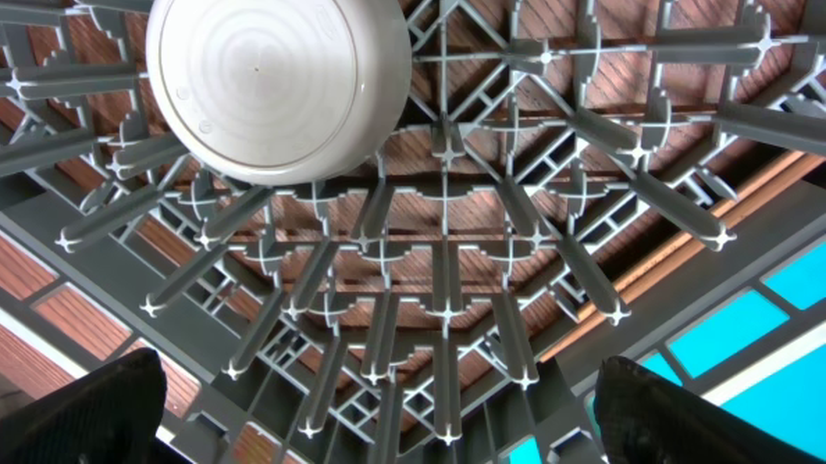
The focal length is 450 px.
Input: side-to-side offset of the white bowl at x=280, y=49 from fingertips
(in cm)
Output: 3.9 left
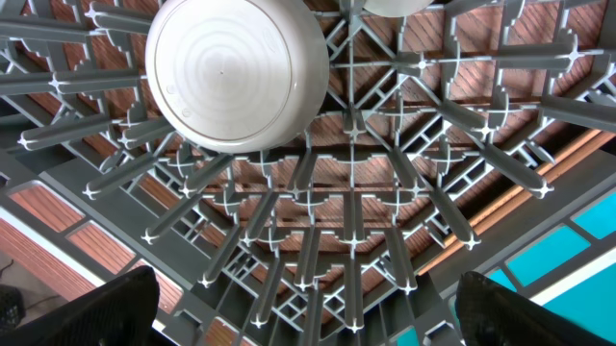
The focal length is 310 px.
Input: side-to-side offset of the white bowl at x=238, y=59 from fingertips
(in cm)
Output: 3.9 left
